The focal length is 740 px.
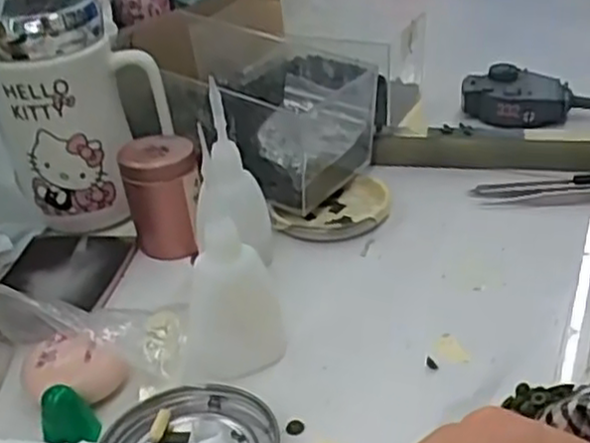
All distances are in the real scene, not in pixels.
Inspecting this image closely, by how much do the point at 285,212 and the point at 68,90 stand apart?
14.7 cm

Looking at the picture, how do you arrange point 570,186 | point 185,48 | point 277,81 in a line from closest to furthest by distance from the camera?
point 570,186
point 277,81
point 185,48

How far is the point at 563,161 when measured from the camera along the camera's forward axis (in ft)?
1.730

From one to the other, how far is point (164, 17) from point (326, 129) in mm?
204

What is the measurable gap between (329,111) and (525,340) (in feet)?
0.740

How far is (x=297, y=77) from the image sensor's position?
1.797 feet

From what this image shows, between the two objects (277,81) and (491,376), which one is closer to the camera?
(491,376)

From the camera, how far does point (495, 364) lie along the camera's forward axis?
1.206ft

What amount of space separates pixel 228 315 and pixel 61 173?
0.183m

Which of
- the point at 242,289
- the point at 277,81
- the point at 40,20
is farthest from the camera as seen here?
the point at 277,81

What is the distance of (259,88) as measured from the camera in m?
0.573

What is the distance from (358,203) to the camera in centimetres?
51.7

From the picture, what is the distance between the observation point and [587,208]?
484mm

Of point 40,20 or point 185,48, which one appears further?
point 185,48

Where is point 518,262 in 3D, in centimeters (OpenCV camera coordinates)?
(13.7, 2.5, 44.3)

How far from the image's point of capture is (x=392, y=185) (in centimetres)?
52.1

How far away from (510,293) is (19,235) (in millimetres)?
316

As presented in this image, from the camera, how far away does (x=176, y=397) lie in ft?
1.171

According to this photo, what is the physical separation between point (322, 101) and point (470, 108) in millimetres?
155

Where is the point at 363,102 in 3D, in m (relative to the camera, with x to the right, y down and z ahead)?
(0.049, -0.082, 0.532)

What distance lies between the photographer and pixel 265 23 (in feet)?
2.365

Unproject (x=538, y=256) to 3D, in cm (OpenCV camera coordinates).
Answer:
(15.1, 2.1, 44.7)

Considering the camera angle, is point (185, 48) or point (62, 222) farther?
point (185, 48)
